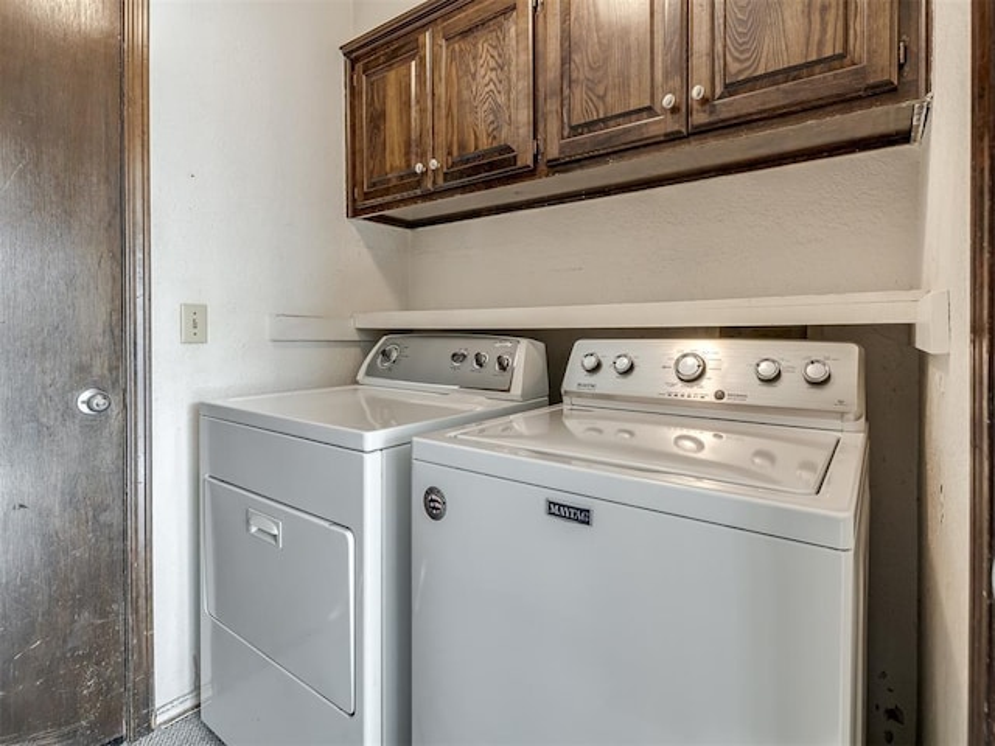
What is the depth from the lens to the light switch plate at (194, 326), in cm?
155.7
